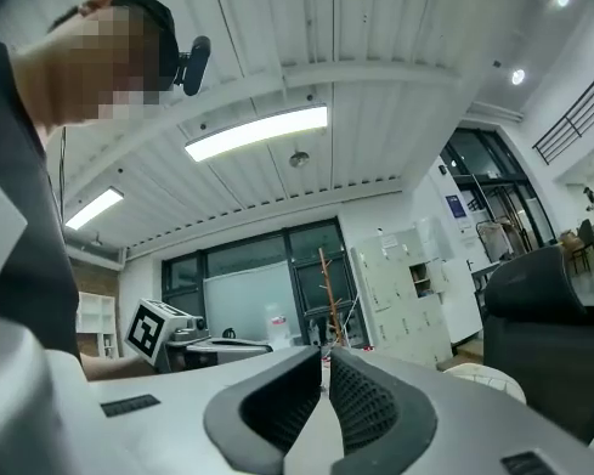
Question: How big is the depth gap between the spot at pixel <322, 244> and the spot at pixel <437, 235> (feet)? Number only.
Answer: 3.5

Question: Guess how far the spot at pixel <279, 265> is from the lens. Give it in feet. Number only.
Answer: 10.2

Question: How far from the camera would you say the spot at pixel <318, 261> is (feet)? Number only.
Answer: 10.0

